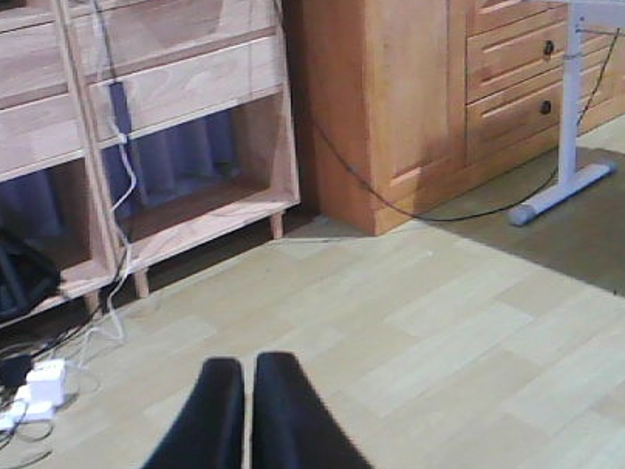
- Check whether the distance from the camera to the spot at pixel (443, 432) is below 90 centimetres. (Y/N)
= N
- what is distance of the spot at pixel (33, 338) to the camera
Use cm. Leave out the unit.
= 185.6
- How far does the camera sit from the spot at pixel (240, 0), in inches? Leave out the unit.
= 73.7
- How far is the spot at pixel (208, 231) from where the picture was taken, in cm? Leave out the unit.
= 206.3
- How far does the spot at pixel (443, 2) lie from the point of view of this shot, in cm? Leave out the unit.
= 209.4
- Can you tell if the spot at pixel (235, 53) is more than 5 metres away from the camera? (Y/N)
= N
